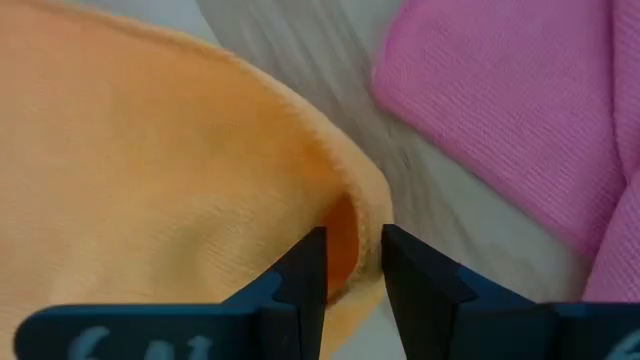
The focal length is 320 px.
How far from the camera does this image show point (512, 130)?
0.121 meters

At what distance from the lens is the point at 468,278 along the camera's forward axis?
0.067 meters

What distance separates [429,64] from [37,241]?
0.171 metres

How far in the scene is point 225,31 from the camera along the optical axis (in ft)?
0.399

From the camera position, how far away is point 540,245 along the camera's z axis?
132mm

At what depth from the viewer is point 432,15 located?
0.379 feet

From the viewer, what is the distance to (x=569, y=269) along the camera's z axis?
13.3 cm

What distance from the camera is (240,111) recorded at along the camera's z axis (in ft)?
0.400

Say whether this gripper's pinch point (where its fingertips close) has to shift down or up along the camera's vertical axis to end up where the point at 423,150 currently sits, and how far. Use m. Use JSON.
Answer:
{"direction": "up", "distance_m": 0.032}

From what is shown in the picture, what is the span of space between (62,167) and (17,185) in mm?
20

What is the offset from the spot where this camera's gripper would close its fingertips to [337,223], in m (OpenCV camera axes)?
(-0.005, -0.005, 0.009)

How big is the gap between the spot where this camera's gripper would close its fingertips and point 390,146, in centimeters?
4.1

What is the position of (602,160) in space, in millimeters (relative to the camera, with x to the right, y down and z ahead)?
(106, -9, 121)

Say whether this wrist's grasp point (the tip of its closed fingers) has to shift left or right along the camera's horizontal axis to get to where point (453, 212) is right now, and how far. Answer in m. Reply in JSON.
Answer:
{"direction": "right", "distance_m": 0.043}

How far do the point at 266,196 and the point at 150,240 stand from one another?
5.1 cm

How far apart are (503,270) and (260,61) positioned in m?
0.129

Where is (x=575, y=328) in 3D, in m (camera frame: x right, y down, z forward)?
(0.028, 0.016, 0.035)

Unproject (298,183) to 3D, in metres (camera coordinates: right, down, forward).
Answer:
(-0.009, 0.000, 0.122)

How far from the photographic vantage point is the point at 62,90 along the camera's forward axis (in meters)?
0.126

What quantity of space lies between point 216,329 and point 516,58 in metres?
0.131

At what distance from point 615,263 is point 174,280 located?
0.172 meters

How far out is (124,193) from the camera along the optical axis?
0.425 feet
